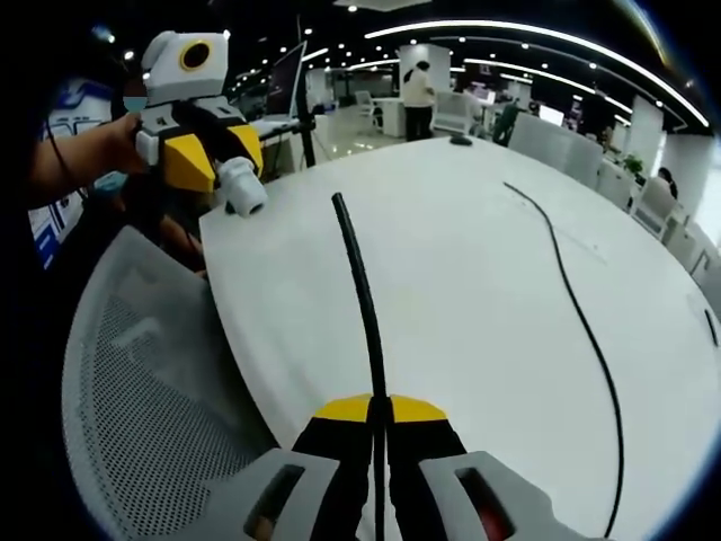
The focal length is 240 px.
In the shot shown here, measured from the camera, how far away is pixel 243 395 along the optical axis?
213 millimetres

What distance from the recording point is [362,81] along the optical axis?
429.1cm

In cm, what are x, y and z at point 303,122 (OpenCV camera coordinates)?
(-21.6, -50.8, 62.1)

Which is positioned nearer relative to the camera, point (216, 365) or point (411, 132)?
point (216, 365)

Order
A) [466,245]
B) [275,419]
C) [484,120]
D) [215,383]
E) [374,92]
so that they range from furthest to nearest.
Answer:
[374,92] > [484,120] > [466,245] > [215,383] > [275,419]

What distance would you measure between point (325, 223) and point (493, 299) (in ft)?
0.96

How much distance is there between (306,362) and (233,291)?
0.533 feet

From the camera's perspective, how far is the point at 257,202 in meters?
0.10

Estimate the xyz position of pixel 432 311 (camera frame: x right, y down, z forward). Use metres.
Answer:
(0.069, 0.035, 0.262)

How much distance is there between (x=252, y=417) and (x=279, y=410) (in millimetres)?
42

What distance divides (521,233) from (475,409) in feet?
1.07

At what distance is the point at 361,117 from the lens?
4.16m

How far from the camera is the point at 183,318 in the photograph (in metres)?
0.23

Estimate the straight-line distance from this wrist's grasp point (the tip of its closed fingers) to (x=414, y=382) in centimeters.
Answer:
9.4

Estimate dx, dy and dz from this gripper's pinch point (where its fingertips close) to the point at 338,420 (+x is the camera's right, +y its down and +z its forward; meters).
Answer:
(-0.016, -0.011, -0.050)

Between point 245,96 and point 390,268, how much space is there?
18.383 ft

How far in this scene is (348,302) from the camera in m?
0.28

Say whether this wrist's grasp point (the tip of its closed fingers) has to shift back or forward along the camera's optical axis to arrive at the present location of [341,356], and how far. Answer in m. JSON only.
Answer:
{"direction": "forward", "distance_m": 0.103}

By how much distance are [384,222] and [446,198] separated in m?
0.16

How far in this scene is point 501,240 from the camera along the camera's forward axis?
35.1 cm

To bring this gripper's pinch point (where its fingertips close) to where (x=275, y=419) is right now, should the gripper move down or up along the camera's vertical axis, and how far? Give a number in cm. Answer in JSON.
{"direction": "down", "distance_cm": 6.7}

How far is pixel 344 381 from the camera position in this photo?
209 mm

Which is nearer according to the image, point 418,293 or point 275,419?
point 275,419

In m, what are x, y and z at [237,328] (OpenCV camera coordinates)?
(-0.162, 0.058, 0.254)

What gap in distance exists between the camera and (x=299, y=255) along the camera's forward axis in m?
0.34

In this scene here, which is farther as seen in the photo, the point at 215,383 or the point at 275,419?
the point at 215,383

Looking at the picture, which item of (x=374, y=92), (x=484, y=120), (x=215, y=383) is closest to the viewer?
(x=215, y=383)
